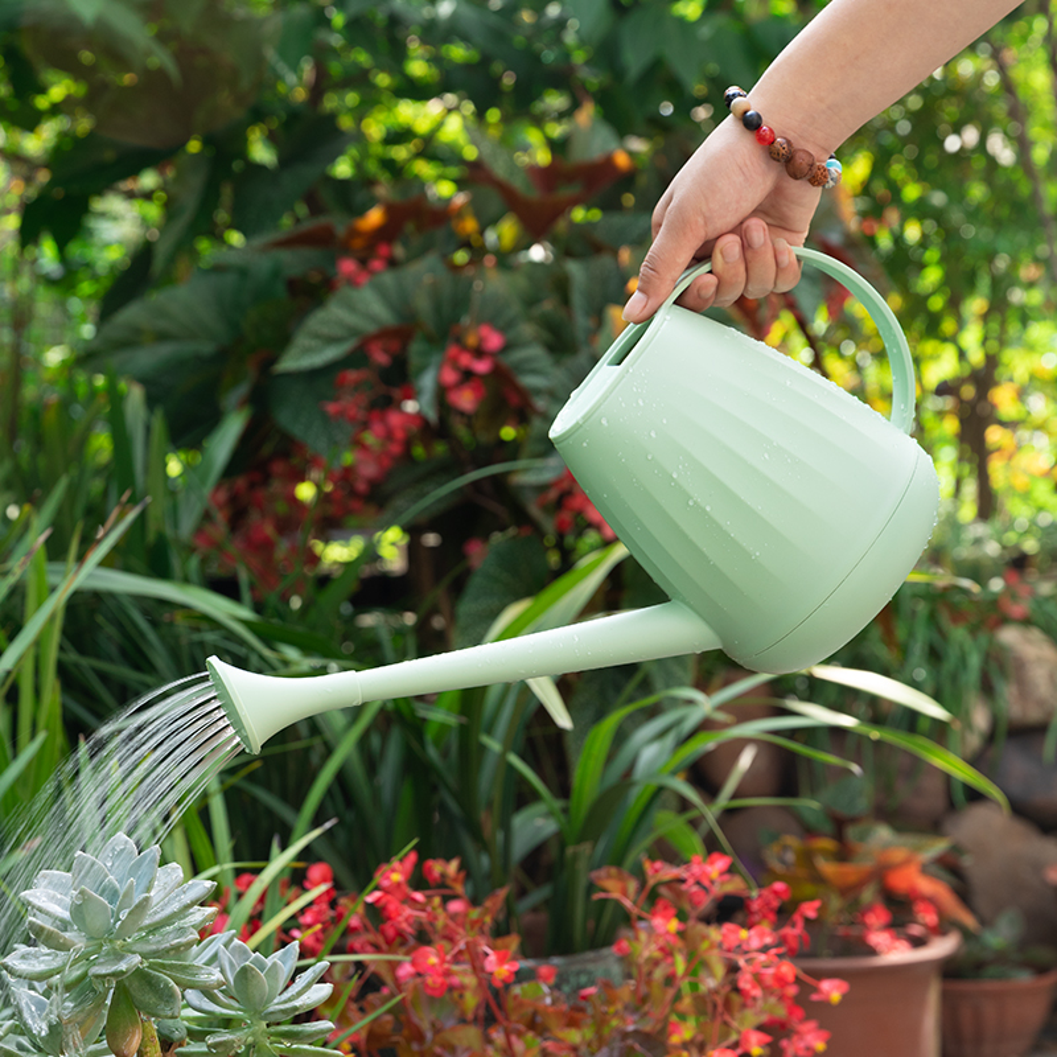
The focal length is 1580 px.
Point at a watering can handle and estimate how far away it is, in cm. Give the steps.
Pixel: (875, 312)
Opposite edges: (703, 262), (912, 365)
Apparent span = √((912 - 703)² + (365 - 262)²) = 233 px
True span ≈ 11.0 cm
Depth = focal length · true span / apparent span = 1580 · 11.0 / 233 = 74.6 cm
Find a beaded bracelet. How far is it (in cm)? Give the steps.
Pixel: (782, 145)
Opposite edges: (723, 94), (834, 186)
Apparent span = √((834 - 723)² + (186 - 94)²) = 144 px
True span ≈ 6.9 cm
Depth = focal length · true span / apparent span = 1580 · 6.9 / 144 = 75.7 cm
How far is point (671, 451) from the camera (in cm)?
68.0
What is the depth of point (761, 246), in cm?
76.1
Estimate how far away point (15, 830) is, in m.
0.824
